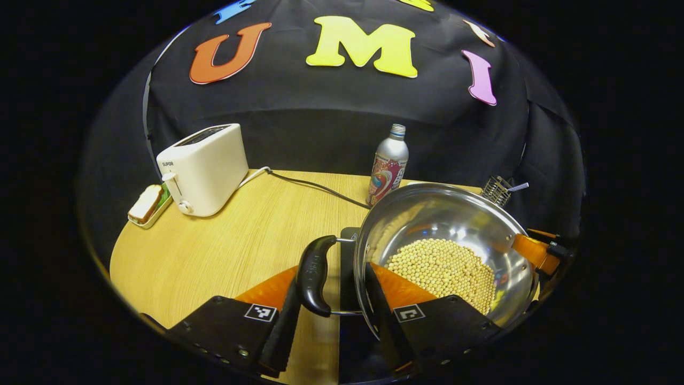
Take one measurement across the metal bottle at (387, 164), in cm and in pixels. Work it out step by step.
True size ≈ 5.2 cm
Opposite edges: (374, 162), (405, 168)
Apparent size = √((405 − 374)² + (168 − 162)²) = 32 px
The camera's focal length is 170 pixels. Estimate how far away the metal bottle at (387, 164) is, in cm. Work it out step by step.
Depth = focal length × true size / apparent size = 170 × 5.2 / 32 = 27.6 cm
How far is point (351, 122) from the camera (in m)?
0.47
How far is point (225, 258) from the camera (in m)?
0.20
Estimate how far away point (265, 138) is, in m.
0.46
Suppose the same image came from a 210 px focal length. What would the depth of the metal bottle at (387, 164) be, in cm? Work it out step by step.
Depth = focal length × true size / apparent size = 210 × 5.2 / 32 = 34.1 cm
